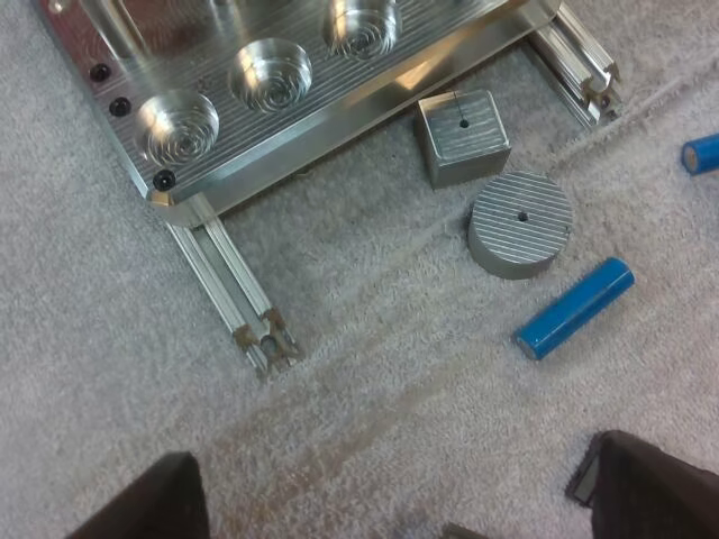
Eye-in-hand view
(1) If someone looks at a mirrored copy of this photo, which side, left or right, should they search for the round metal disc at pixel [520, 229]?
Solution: left
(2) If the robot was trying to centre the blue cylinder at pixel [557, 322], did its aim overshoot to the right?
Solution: no
